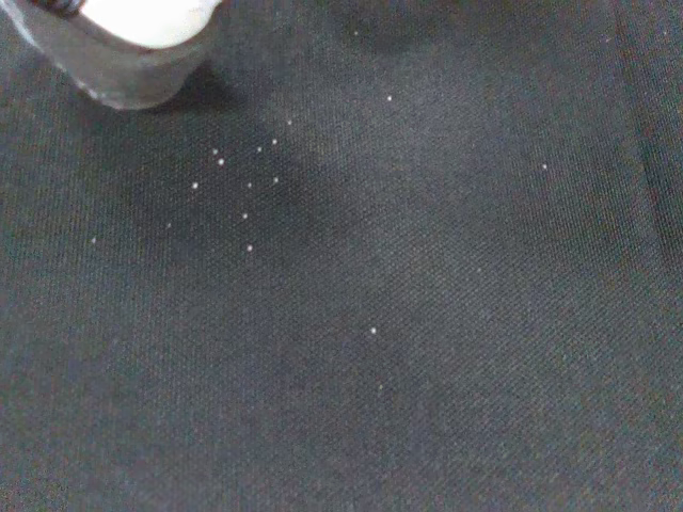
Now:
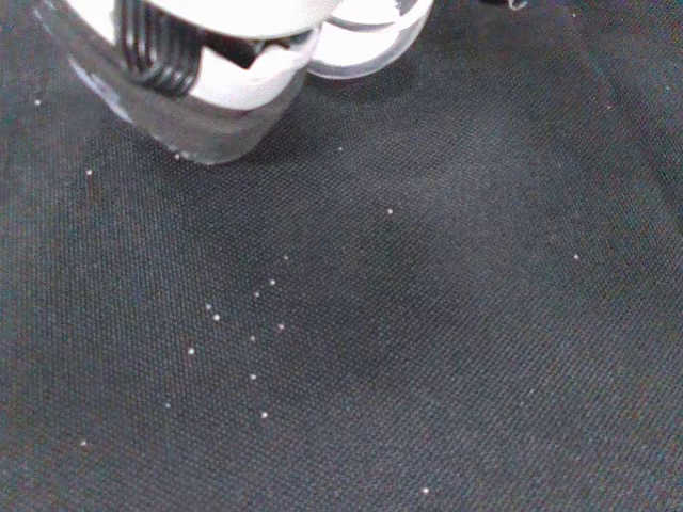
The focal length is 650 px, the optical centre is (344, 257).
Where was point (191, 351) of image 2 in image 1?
[195, 187]
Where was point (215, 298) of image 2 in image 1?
[221, 146]
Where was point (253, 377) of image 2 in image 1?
[245, 218]
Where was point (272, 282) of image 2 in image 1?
[274, 143]
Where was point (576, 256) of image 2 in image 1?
[546, 169]
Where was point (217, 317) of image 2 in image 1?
[221, 163]
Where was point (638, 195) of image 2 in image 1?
[614, 127]
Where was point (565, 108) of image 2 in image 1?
[568, 37]
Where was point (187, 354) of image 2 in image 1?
[190, 189]
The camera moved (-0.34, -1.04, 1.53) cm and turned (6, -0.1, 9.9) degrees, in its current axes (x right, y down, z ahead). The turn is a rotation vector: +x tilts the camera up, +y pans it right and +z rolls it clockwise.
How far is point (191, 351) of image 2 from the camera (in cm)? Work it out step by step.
Same point in image 1: (195, 187)
Lens distortion: small
Without the rotation = (195, 187) rotated by (-6, 0.1, -9.9) degrees = (193, 281)
Shift in y = 281 - 351 = -70 px
Pixels from centre = 281 - 257 = 24 px
Depth = (focal length * move down - pixels from centre * move ahead) / shift = (650 * (-1.04) - 24 * 1.53) / (-70) = (-676 - 36.72) / (-70) = -712.72 / (-70) = 10.2 cm
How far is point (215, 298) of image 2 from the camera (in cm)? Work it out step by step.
Same point in image 1: (221, 146)
Lens distortion: small
Without the rotation = (221, 146) rotated by (-6, 0.1, -9.9) degrees = (212, 237)
Shift in y = 237 - 298 = -61 px
Pixels from centre = 237 - 257 = -20 px
Depth = (focal length * move down - pixels from centre * move ahead) / shift = (650 * (-1.04) - (-20) * 1.53) / (-61) = (-676 - (-30.6)) / (-61) = -645.4 / (-61) = 10.6 cm
